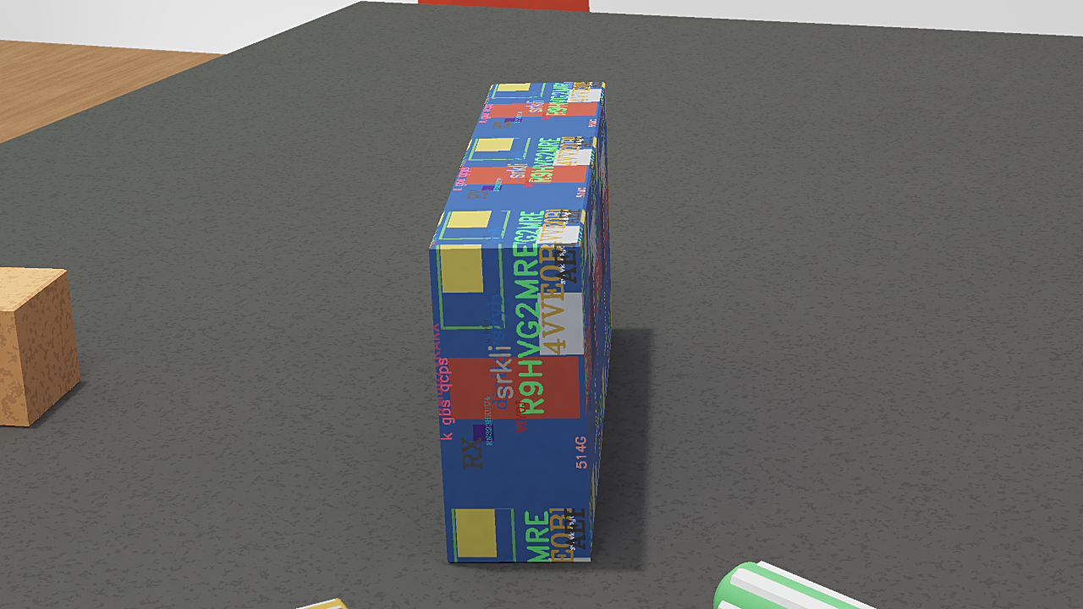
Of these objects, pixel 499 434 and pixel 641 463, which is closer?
pixel 499 434

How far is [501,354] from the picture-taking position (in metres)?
0.506

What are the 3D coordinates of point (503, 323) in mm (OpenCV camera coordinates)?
(-10, 5, 503)

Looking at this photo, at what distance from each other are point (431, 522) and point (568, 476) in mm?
55

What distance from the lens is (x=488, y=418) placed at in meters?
0.512

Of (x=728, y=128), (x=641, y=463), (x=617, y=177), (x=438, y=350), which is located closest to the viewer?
(x=438, y=350)

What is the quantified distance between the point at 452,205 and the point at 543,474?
76 mm

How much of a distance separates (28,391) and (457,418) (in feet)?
0.589

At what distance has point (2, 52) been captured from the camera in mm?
5689

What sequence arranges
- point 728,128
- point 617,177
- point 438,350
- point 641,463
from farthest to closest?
point 728,128
point 617,177
point 641,463
point 438,350

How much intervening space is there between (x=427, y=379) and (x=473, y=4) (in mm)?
2147

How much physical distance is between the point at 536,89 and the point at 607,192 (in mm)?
42

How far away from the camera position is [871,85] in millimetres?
1014

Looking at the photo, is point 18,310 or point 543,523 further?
point 18,310

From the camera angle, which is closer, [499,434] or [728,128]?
[499,434]

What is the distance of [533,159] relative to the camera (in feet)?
1.872

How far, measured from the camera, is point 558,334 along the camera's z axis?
19.81 inches

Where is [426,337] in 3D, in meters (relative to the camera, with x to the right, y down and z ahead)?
(-0.040, 0.012, 0.691)

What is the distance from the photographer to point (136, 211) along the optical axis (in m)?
0.851

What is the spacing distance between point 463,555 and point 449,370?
0.053 metres

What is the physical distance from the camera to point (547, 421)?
512 millimetres

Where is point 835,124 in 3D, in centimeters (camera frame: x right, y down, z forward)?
(14.0, -8.5, 94.2)

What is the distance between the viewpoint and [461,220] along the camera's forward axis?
0.517 m
